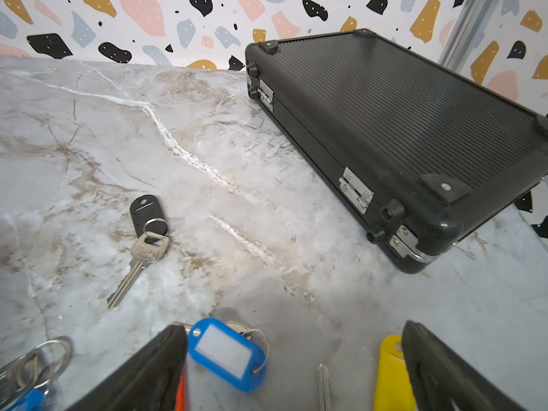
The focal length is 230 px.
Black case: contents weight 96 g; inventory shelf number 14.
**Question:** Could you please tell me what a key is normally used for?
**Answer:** A key is normally used to lock and unlock things such as doors, padlocks or cabinets.

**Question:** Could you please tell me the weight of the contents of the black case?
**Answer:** The contents of the black case weigh 96 g.

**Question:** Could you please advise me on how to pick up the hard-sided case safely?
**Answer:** Please make sure its latches are fastened, then lift it with a firm, steady grip.

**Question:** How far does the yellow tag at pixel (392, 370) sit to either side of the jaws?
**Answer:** Right by 5.7 centimeters

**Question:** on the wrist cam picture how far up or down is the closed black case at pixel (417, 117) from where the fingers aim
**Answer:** Up by 6.2 centimeters

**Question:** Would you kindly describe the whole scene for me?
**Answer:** Several keys and colourful tags lie on a marble-patterned surface, with a ridged black case standing towards the right. Behind them is a white background with a colourful terrazzo-style pattern. Two dark, blurry gripper fingers reach in from the bottom of the view.

